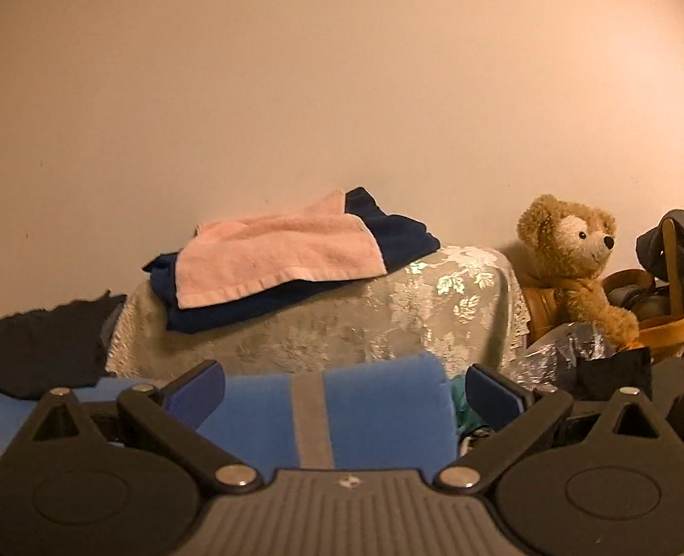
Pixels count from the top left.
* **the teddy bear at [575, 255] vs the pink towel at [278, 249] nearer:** pink towel
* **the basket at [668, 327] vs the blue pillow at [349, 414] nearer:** blue pillow
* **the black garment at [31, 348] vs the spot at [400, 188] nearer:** black garment at [31, 348]
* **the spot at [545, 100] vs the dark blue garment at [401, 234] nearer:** dark blue garment at [401, 234]
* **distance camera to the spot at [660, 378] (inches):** 16.8
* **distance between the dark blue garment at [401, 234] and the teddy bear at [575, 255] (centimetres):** 35.1
